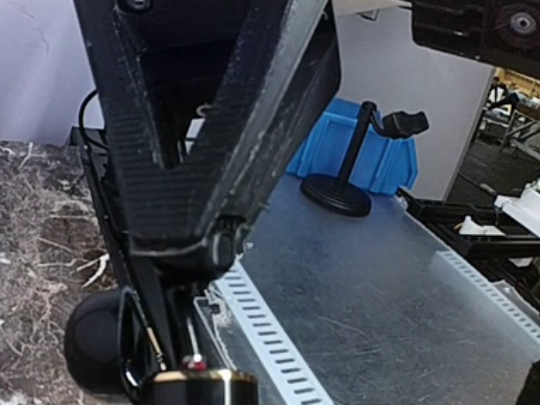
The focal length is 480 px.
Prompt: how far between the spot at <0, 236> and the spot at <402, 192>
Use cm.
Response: 64.9 cm.

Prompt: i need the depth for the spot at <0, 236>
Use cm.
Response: 38.8 cm.

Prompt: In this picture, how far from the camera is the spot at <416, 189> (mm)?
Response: 1400 mm.

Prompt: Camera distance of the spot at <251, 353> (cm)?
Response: 36.2 cm.

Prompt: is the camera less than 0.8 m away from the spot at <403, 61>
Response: No.

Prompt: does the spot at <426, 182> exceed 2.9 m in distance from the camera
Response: No.

